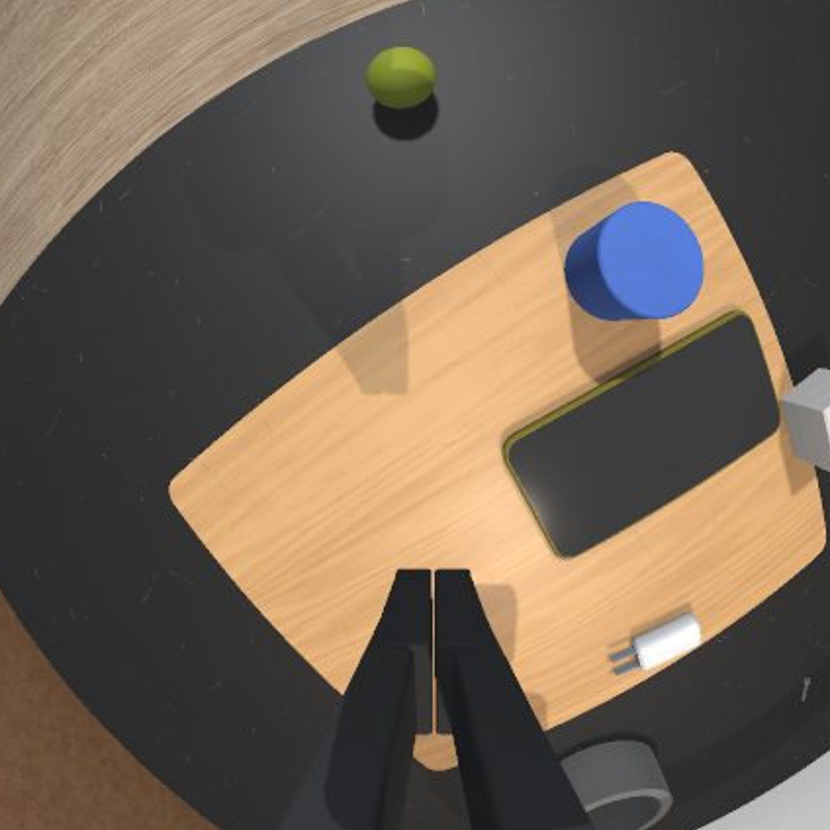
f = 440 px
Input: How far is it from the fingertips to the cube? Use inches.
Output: The straight-line distance between the gripper tips and the cube is 8 inches.
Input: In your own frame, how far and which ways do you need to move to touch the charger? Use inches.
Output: In the end effector's own frame, reaching the charger takes a move of 5 inches right, 4 inches down and 3 inches forward.
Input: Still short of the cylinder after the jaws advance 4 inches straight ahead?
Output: No.
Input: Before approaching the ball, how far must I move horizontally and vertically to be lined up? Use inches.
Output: The horizontal and vertical correction to target the ball is 0 inches left and 7 inches up.
